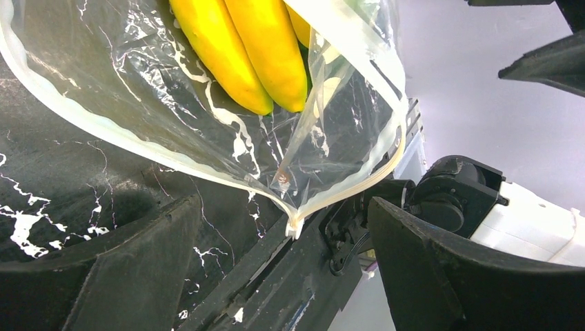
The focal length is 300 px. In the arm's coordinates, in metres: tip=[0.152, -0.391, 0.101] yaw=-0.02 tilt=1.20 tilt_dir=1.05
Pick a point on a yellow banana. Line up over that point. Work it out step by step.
Yellow banana: at (241, 49)
Going straight down, the gripper lands at: (185, 200)
Gap right in the picture ≈ 0.013 m
Gap up in the picture ≈ 0.100 m
Picture right, in the arm's axes = (cos(yaw), sin(yaw)) = (cos(-0.02), sin(-0.02)) = (1.000, -0.020)
Picture up, in the arm's axes = (-sin(yaw), cos(yaw)) = (0.020, 1.000)
Move = gap right * picture right + gap up * picture up = 0.013 * (1.000, -0.020) + 0.100 * (0.020, 1.000) = (0.015, 0.100) m
New position = tip + move = (0.152, -0.391) + (0.015, 0.100) = (0.167, -0.291) m
Length of the move = sqrt(0.015^2 + 0.100^2) = 0.101 m
Already lined up (within 0.02 m)? 0.101 >= 0.02, so no
